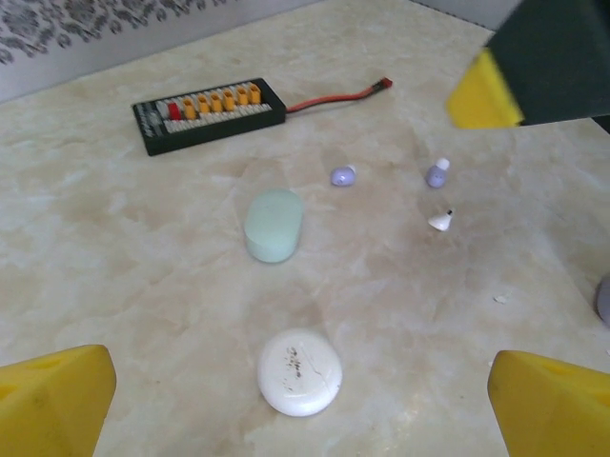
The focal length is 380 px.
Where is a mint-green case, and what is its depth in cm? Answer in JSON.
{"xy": [274, 224], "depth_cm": 27.1}
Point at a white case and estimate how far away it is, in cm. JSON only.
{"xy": [298, 370], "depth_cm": 20.7}
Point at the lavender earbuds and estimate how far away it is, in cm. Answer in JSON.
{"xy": [342, 176], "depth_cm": 32.7}
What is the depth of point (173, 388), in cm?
21.9
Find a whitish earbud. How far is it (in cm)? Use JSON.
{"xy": [440, 221], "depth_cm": 29.7}
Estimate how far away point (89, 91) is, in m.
0.42
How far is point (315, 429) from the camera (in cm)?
20.8
